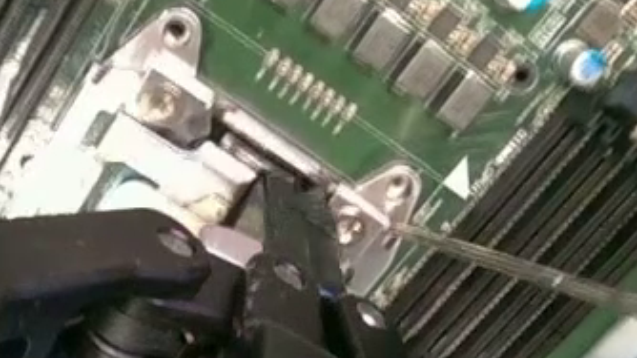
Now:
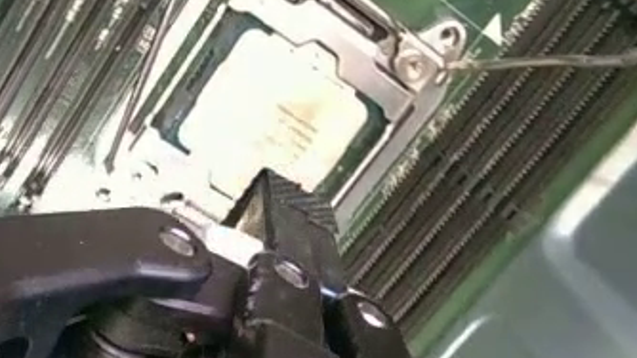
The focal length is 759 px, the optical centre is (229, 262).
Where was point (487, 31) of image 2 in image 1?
[449, 180]
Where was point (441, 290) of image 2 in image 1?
out of view
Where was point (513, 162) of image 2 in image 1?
[488, 340]
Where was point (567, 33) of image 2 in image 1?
[555, 185]
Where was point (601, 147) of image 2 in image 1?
[605, 322]
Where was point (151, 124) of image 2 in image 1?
hidden
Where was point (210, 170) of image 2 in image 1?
hidden
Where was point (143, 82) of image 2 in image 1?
hidden
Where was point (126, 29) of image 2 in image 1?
out of view
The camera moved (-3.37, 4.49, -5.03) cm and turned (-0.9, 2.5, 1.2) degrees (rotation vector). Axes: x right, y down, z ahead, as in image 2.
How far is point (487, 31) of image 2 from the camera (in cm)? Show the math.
In image 1: (449, 180)
Lens distortion: small
Without the rotation = (449, 180) rotated by (0.9, -2.5, -1.2) degrees = (412, 165)
Disparity in y = 165 - 31 = 134 px
Pixels from centre = 165 - 262 = -97 px
Depth = (focal length * move down - pixels from centre * move ahead) / disparity = (759 * 4.49 - (-97) * (-5.03)) / 134 = (3407.91 - 487.91) / 134 = 2920 / 134 = 21.8 cm
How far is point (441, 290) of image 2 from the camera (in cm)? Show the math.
In image 1: out of view, so can't triangulate
Depth by eye: about 24.8 cm
